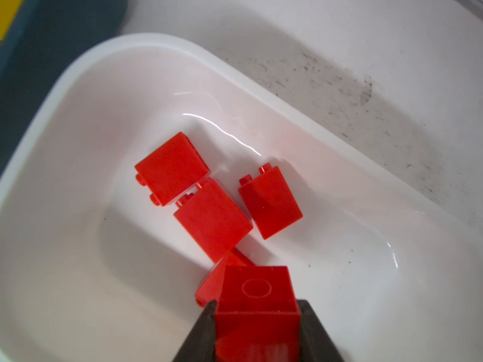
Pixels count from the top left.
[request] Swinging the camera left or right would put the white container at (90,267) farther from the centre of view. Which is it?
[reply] right
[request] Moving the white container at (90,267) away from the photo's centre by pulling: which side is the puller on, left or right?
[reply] left
